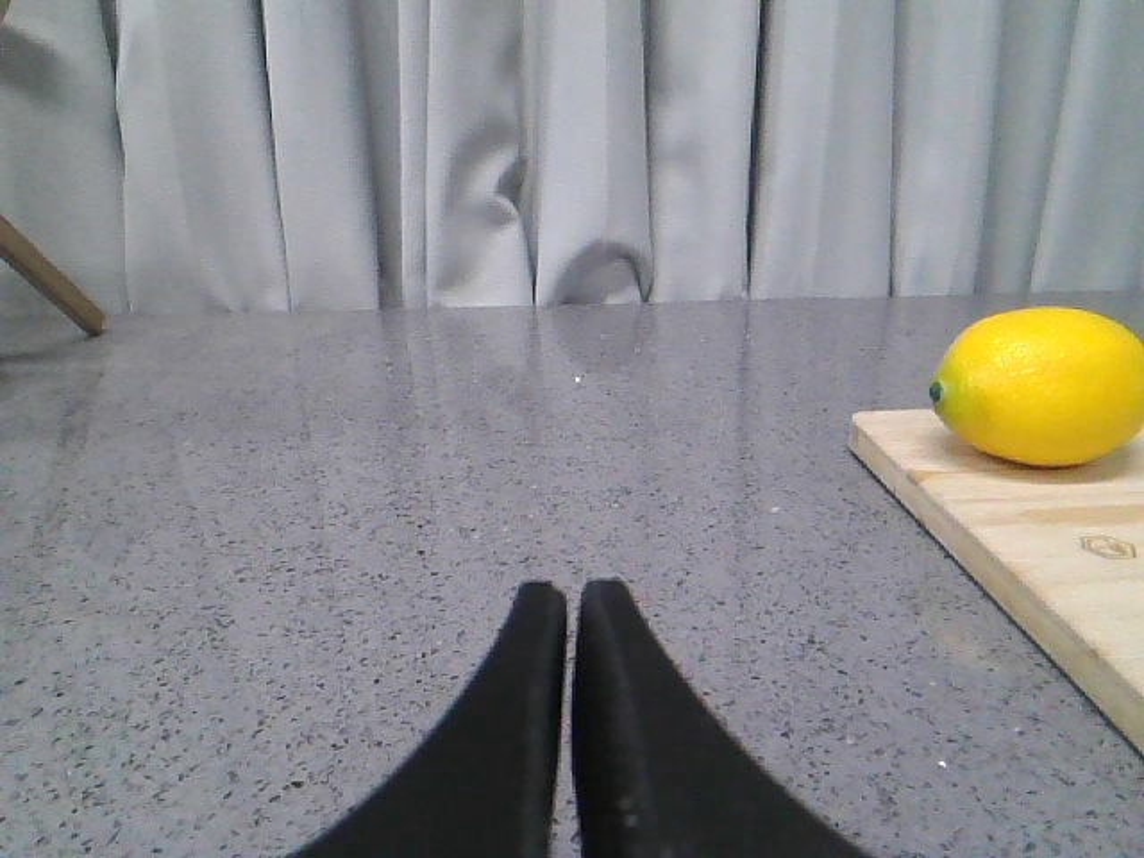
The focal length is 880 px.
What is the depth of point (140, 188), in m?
0.679
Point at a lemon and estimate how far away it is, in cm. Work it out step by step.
Location: (1041, 383)
Endpoints: (1036, 308), (1036, 465)
Apparent span = 465 − 308 = 157 px
Physical span ≈ 6.3 cm
Depth = focal length × physical span / apparent span = 880 × 6.3 / 157 = 35.3 cm
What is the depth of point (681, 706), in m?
0.083
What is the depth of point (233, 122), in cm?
67.0
